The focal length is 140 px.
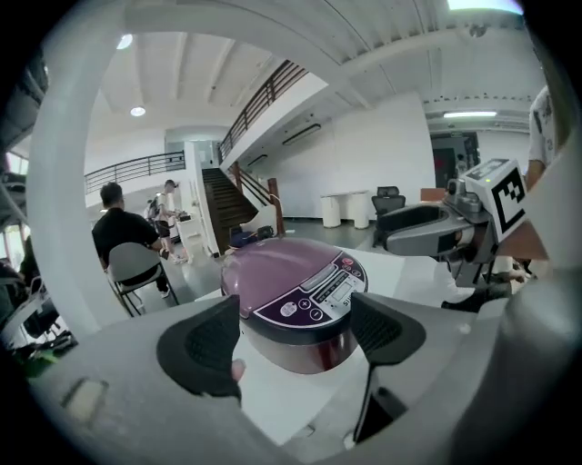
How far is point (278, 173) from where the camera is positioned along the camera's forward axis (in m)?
4.455

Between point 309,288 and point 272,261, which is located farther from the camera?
point 272,261

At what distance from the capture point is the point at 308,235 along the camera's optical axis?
276.3cm

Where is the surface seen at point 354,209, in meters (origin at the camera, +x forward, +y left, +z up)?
(2.663, -1.250, 0.397)

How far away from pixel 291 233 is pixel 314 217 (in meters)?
1.199

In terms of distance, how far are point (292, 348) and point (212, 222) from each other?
248.0 centimetres

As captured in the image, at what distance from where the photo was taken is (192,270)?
6.427 ft

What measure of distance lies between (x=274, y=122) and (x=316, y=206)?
2.346 m

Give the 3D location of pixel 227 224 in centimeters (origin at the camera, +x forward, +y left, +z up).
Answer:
(325.0, 164.0, 9.7)

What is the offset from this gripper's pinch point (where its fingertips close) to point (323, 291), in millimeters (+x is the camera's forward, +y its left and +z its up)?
(75, -35, -37)

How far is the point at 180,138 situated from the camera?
4.231 m

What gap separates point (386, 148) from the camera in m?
2.102

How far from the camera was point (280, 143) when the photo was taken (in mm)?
3805

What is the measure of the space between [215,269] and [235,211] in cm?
209.2

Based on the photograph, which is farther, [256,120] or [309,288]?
[256,120]

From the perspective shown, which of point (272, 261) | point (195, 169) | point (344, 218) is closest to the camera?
point (272, 261)

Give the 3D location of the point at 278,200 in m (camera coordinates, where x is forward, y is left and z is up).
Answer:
(3.069, 0.329, 0.648)

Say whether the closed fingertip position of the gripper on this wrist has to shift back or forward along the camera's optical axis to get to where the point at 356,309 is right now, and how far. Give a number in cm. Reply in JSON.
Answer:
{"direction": "back", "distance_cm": 3.1}

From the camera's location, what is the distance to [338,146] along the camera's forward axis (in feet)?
9.114

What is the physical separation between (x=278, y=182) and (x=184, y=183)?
369.0 cm

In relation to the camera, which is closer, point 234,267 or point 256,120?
point 234,267

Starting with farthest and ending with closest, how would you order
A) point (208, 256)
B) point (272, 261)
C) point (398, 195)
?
point (208, 256) > point (398, 195) > point (272, 261)

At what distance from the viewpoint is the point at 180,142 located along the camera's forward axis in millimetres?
4284

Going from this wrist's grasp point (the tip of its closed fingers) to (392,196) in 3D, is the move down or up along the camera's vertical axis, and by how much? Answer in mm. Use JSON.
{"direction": "up", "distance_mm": 517}

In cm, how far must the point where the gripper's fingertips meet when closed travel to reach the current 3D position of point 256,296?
10.7

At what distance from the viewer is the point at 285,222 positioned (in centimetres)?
449.8

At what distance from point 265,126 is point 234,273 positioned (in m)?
3.275
